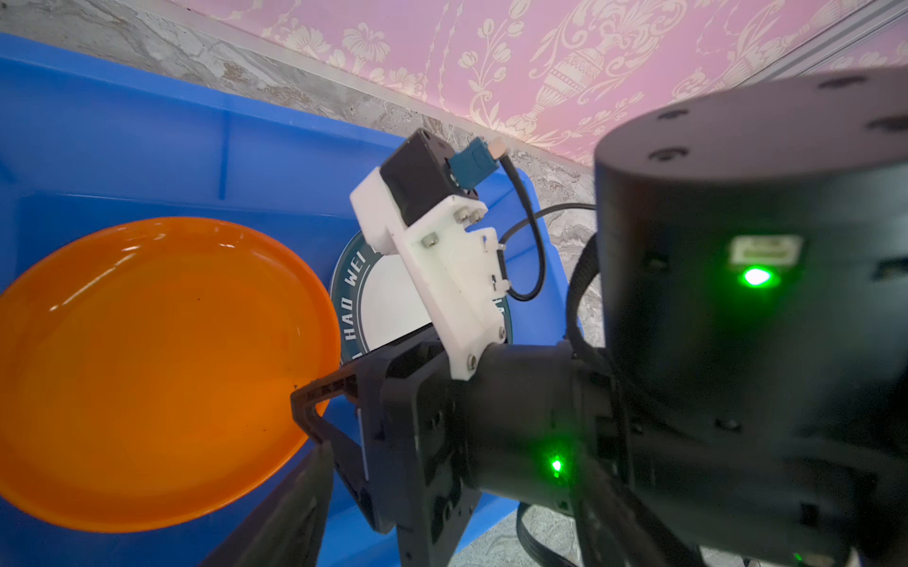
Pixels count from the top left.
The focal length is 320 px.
**Question:** With the camera held level facing north, which way from centre lies the orange plate at (168,327), east or west?
**Answer:** west

**Question:** Suppose the image is cut down the middle and the two halves trade places. Would the orange plate at (168,327) then sit in the right-hand half?
**Answer:** yes

